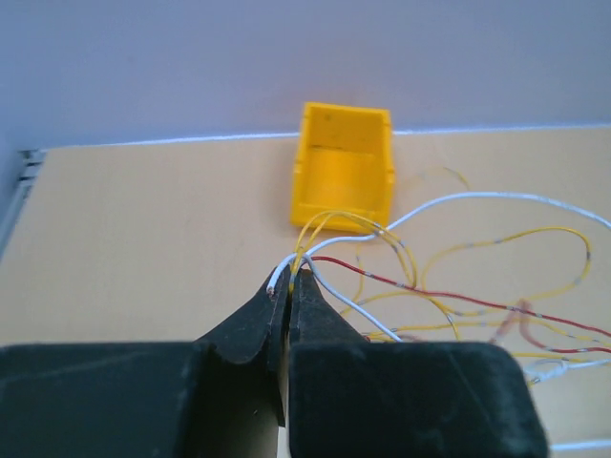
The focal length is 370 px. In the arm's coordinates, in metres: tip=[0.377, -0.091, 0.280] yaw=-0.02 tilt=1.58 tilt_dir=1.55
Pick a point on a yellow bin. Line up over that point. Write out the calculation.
Yellow bin: pixel (345, 171)
Where the gripper would land: (292, 429)
Offset right in the image ≈ 0.070 m
Offset up in the image ≈ 0.343 m
Image right, in the arm's axes = (cos(yaw), sin(yaw)) = (cos(-0.02), sin(-0.02)) = (1.000, -0.020)
Image up, in the arm's axes = (-sin(yaw), cos(yaw)) = (0.020, 1.000)
Move = offset right × image right + offset up × image up = 0.070 × (1.000, -0.020) + 0.343 × (0.020, 1.000) = (0.077, 0.342) m
New position = tip + move = (0.377, -0.091) + (0.077, 0.342) = (0.454, 0.251) m
Distance to move = √(0.077² + 0.342²) = 0.351 m
Lined up before moving (within 0.02 m)? 0.351 ≥ 0.02, so no
